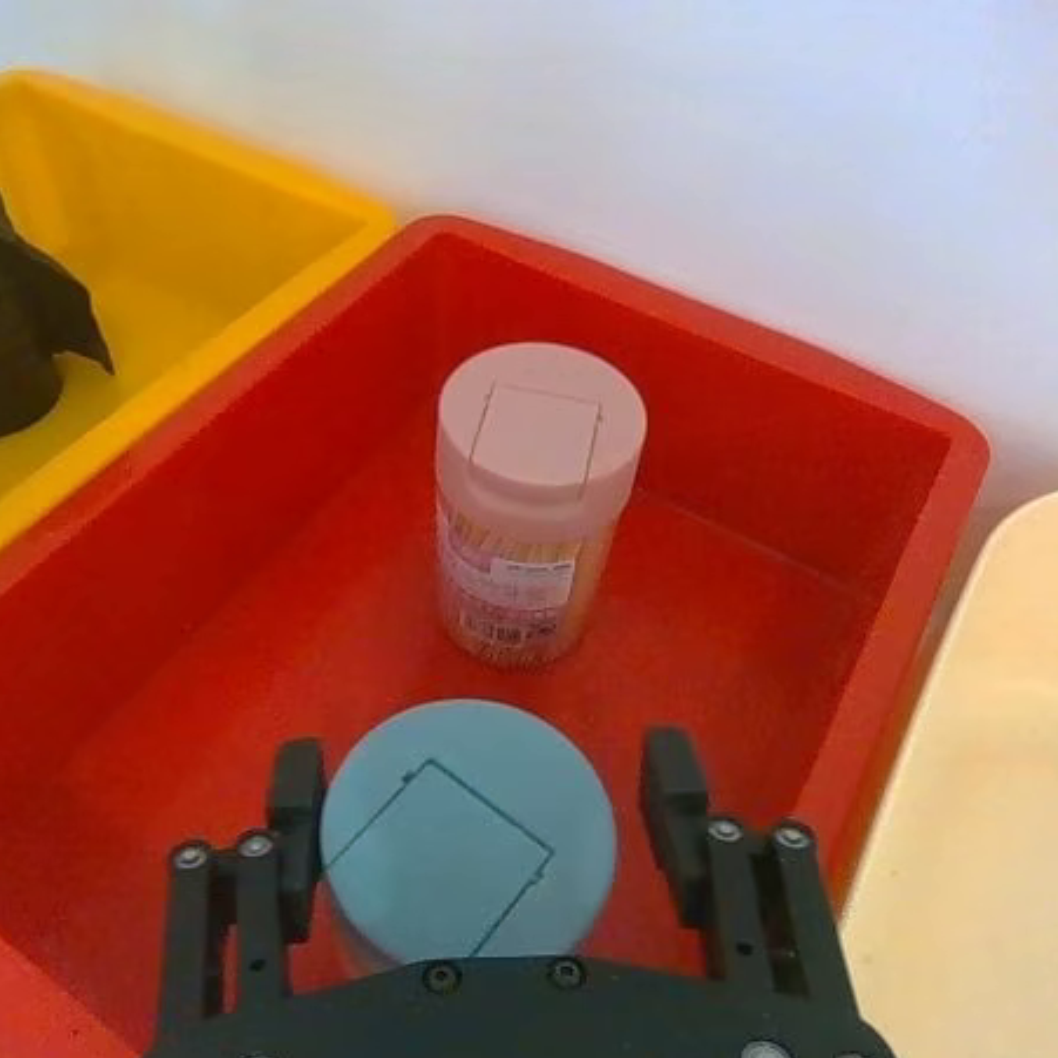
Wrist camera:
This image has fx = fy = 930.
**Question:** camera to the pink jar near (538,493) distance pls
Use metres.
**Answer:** 0.206 m

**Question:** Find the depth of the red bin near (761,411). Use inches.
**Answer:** 10.4 in

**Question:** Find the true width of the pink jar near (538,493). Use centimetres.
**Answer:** 4.7 cm

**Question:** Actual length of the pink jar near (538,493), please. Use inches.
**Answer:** 3.4 in

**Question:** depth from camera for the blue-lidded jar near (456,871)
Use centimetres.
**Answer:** 15.3 cm

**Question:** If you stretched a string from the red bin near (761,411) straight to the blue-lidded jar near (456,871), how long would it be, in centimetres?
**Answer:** 17.1 cm

